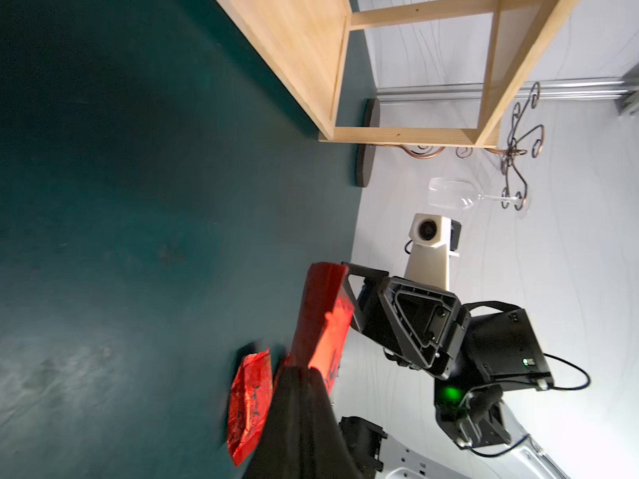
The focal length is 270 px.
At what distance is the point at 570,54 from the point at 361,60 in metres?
0.430

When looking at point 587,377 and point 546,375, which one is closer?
point 546,375

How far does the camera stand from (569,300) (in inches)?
25.80

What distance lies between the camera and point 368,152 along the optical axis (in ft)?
2.166

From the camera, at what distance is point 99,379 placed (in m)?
0.148

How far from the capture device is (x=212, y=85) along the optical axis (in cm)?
19.2

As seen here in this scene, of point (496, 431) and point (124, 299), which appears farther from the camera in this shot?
point (496, 431)

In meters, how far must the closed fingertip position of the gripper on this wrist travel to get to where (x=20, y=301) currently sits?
0.127

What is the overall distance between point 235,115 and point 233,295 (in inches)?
6.09

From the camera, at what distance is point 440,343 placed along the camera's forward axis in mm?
229

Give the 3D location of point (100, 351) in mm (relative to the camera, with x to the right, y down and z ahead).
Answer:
(-124, 59, 146)

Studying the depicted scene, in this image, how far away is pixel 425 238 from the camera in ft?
0.945

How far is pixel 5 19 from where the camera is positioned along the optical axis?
0.091m

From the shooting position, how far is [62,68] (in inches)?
4.32

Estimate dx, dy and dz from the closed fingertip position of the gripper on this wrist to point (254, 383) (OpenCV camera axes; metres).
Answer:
(-0.064, 0.097, 0.192)

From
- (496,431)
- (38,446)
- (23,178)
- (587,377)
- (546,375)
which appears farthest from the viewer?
(587,377)

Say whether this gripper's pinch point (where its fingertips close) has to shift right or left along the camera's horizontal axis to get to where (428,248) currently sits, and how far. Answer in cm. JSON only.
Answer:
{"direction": "right", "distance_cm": 11.9}

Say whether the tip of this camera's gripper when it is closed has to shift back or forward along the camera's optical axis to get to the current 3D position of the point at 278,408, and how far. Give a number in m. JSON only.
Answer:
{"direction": "back", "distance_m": 0.021}

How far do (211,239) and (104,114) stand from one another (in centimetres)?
10.9

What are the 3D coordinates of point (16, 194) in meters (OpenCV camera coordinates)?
(-0.126, -0.018, 0.102)

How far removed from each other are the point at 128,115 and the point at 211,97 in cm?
6.8

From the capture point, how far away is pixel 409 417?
74.6 cm

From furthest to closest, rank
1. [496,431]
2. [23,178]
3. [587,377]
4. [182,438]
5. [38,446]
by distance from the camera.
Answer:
[587,377], [496,431], [182,438], [38,446], [23,178]

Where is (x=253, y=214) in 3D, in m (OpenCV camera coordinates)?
(-0.068, -0.024, 0.268)

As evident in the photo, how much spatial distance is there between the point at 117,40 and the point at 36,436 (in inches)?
7.41

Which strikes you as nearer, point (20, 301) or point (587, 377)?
point (20, 301)

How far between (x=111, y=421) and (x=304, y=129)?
32.7cm
